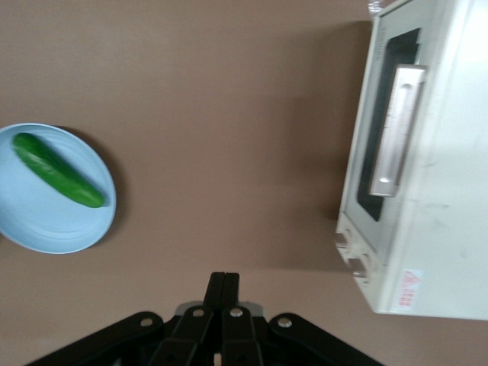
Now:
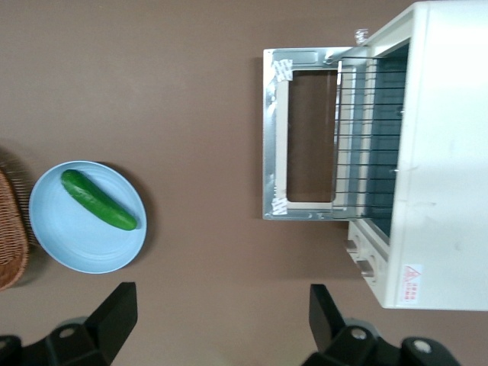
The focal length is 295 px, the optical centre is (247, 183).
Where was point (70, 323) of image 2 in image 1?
on the gripper
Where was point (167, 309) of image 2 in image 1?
[135, 294]
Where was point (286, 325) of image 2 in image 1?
hidden
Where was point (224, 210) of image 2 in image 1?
[204, 192]
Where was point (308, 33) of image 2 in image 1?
out of view
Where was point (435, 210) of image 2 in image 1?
[446, 212]
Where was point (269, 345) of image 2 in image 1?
hidden
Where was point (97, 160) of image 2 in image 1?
[57, 124]
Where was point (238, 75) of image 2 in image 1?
[231, 38]
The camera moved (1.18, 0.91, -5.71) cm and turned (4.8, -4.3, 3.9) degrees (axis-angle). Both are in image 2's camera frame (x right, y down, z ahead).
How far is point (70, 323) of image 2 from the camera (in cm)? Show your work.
In image 1: it moves with the camera, so can't triangulate
Depth by eye ≈ 9.8 cm
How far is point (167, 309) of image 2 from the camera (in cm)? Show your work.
In image 1: (135, 294)
Lens distortion: small
Without the rotation = (135, 294) rotated by (-4.8, 4.3, -3.9) degrees = (165, 327)
Parallax in y = 327 - 309 = 18 px
Pixels from centre = 327 - 183 = 144 px
Depth = (focal length · move down - pixels from centre · move ahead) / parallax = (295 · 0.91 - 144 · (-5.71)) / 18 = (268.45 - (-822.24)) / 18 = 1090.69 / 18 = 60.6 cm
